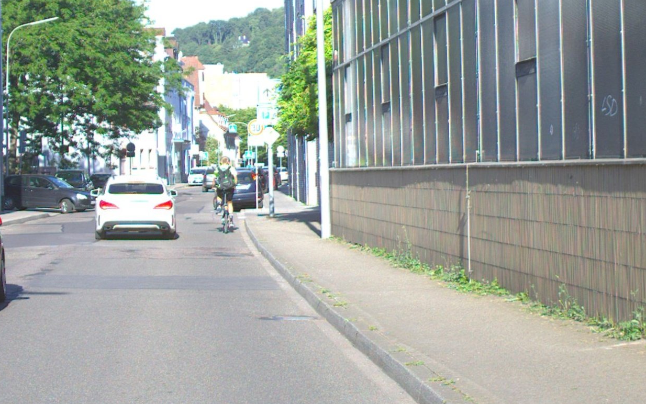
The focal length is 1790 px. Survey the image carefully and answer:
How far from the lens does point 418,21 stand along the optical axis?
26002 millimetres

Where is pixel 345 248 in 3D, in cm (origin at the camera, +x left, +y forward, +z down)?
(-40, 3170, 81)

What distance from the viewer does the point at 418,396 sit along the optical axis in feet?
40.6

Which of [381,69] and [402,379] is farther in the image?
[381,69]

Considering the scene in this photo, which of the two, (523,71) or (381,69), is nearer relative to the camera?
(523,71)

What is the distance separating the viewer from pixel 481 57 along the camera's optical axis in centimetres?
2112

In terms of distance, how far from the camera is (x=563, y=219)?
641 inches

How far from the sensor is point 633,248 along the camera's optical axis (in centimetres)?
1393

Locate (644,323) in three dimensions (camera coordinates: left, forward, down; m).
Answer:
(-2.42, 13.60, 0.91)

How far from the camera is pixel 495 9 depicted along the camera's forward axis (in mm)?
20103

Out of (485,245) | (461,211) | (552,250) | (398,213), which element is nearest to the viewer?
(552,250)

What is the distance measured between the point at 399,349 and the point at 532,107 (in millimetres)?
4573

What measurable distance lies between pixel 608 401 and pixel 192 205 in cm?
2834

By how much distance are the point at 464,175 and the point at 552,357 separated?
844cm

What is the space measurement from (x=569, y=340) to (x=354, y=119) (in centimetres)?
2002

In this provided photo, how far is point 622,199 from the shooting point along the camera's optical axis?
14125 millimetres

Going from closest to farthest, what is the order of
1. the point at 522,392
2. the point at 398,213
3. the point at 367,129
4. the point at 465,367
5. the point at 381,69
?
1. the point at 522,392
2. the point at 465,367
3. the point at 398,213
4. the point at 381,69
5. the point at 367,129

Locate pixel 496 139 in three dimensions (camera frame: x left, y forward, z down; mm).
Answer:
(-1934, 20096, -694)

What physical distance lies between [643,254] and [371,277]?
34.4 ft

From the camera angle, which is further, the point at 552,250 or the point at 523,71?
the point at 523,71

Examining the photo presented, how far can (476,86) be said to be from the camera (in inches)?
829

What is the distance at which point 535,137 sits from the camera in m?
18.1

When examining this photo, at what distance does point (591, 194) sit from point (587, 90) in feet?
3.02
